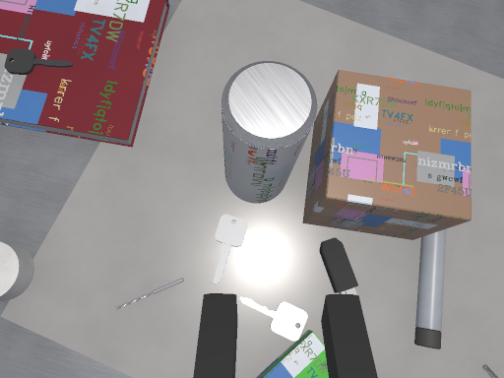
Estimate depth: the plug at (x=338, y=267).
31.6 cm
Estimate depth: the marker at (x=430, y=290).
30.9 cm
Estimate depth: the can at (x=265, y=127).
21.2 cm
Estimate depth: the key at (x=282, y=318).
31.2 cm
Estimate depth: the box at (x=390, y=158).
26.1 cm
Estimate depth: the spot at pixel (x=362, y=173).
25.7 cm
